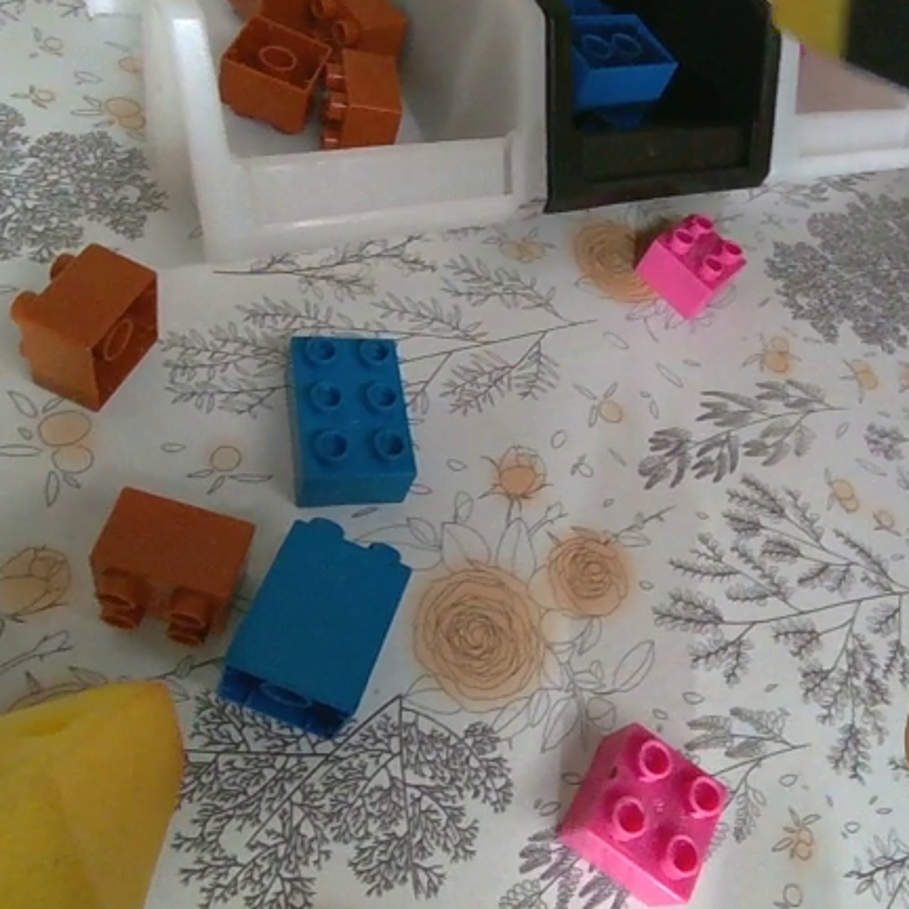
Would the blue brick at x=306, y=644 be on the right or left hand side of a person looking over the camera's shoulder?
Left
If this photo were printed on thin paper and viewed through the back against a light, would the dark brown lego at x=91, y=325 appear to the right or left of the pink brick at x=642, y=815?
Right
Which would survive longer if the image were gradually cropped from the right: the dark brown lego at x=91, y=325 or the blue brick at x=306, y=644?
The dark brown lego
